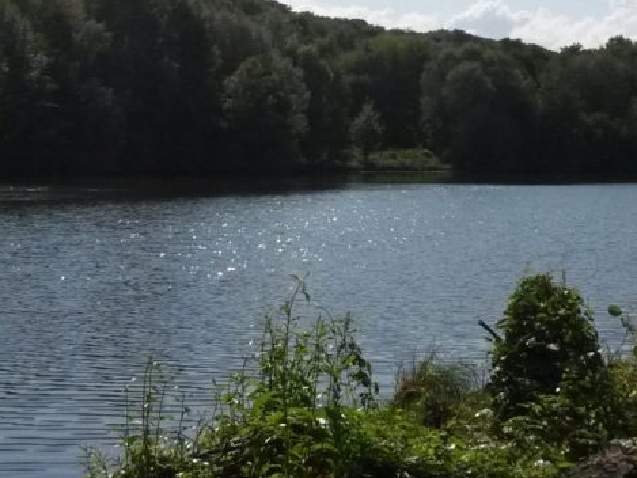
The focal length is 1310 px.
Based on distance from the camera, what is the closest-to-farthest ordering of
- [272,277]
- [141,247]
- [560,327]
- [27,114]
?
1. [560,327]
2. [272,277]
3. [141,247]
4. [27,114]

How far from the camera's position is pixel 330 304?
2771 centimetres

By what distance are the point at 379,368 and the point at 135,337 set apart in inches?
213

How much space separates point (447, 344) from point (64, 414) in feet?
25.9

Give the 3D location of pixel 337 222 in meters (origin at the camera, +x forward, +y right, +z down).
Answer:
(54.62, 0.79, -0.71)

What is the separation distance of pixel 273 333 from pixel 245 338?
12946mm

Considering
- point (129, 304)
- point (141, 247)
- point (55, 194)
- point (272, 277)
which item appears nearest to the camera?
point (129, 304)

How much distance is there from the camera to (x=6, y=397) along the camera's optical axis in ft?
58.5

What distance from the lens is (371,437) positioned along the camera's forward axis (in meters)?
8.12

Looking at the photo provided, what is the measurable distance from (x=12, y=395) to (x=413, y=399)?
6.33 meters

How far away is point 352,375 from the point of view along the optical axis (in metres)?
10.9

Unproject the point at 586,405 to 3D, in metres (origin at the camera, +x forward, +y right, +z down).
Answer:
(11.16, 2.27, 1.41)

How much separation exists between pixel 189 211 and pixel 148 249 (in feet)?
58.3

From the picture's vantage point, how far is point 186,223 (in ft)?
167

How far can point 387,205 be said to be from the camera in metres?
66.7

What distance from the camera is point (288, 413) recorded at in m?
8.31

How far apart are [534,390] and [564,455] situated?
2263mm

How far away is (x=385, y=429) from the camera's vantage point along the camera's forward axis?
8.59 m

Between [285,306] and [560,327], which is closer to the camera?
[285,306]

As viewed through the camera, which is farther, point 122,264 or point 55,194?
point 55,194

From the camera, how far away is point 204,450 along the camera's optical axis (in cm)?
859

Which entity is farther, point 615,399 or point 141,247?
point 141,247

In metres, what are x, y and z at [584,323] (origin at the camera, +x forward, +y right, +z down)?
(12.68, 2.57, 0.82)
